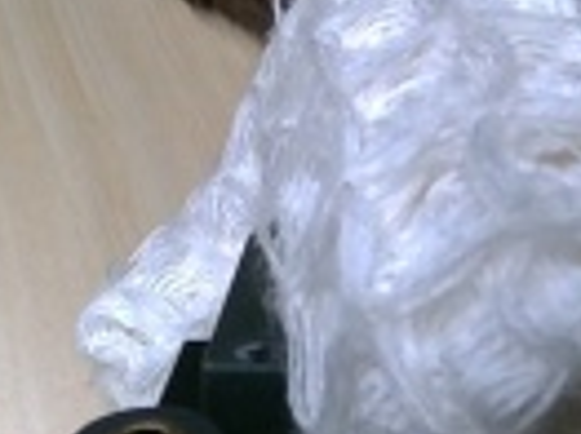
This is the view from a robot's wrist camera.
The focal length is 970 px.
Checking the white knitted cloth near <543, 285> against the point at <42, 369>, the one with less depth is the white knitted cloth near <543, 285>.
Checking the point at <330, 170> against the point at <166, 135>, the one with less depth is the point at <330, 170>.
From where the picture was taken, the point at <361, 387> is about seven centimetres away.
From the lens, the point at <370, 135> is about seven centimetres away.
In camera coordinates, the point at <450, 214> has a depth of seven centimetres.
